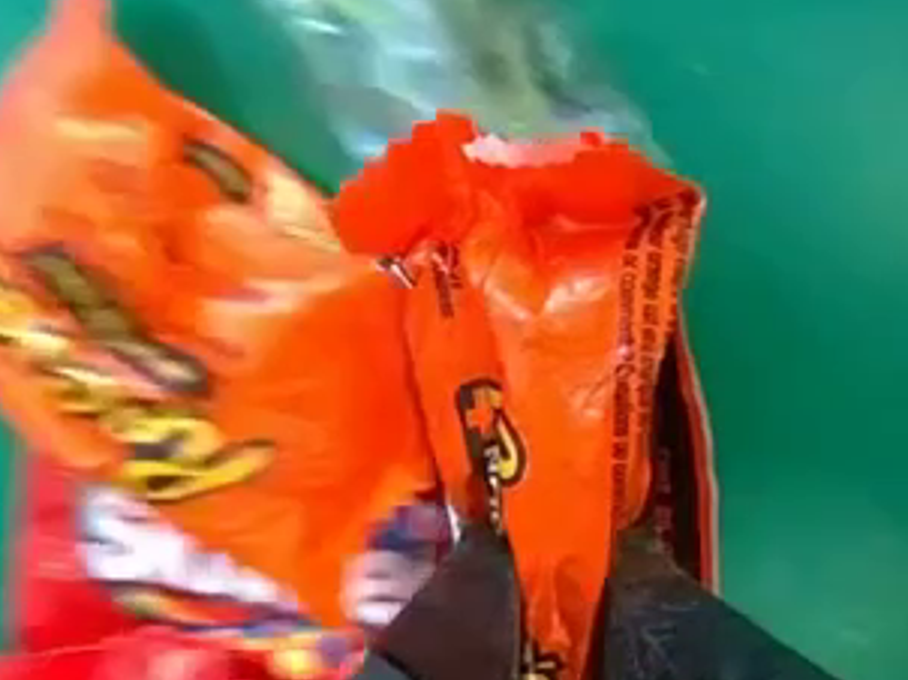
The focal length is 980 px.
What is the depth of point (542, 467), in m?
0.089
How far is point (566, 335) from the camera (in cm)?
8.6
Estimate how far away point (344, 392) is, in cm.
11.5
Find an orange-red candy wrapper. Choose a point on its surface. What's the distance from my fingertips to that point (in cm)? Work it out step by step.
Where the fingertips would meet: at (574, 586), depth ≈ 10.9 cm
Orange-red candy wrapper: at (133, 287), depth ≈ 11.6 cm
Ahead = object depth - fingertip depth = 11.6 - 10.9 = 0.7 cm
Right of the fingertips ≈ -5.1 cm
Down from the fingertips ≈ -3.4 cm
Total distance = √(ahead² + right² + down²) = √(0.7² + (-5.1)² + (-3.4)²) = 6.2 cm
